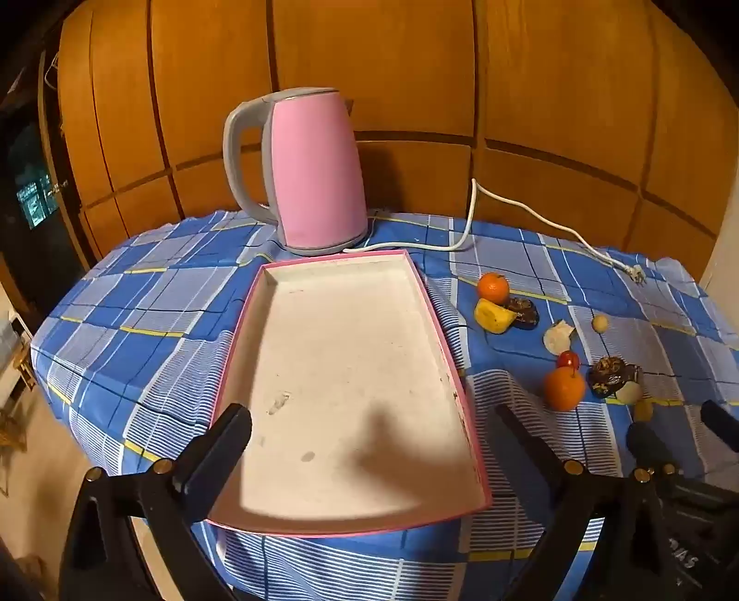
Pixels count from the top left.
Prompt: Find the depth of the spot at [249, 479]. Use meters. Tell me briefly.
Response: About 0.175 meters from the camera.

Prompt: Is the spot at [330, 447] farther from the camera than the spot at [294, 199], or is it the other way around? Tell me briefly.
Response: Farther: the spot at [294, 199]

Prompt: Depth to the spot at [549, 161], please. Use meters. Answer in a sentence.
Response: That's 0.384 meters.

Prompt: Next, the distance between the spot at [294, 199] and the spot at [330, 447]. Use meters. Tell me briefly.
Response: Somewhere around 0.309 meters.

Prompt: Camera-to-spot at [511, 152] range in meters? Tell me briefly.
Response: Somewhere near 0.401 meters.

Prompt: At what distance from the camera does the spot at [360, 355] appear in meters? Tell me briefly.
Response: Looks like 0.262 meters.

